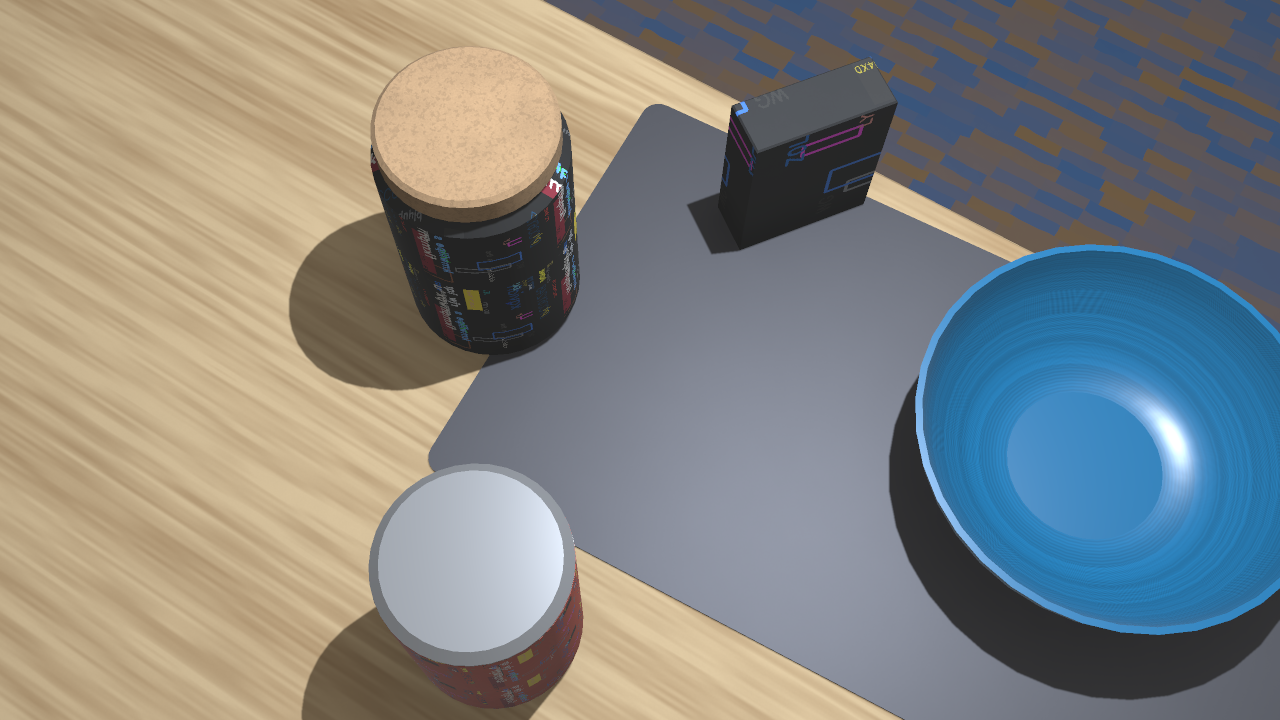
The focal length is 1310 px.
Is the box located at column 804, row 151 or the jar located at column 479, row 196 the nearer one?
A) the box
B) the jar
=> B) the jar
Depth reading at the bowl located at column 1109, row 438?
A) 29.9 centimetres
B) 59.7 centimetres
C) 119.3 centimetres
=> B) 59.7 centimetres
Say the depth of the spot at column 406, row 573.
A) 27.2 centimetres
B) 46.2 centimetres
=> B) 46.2 centimetres
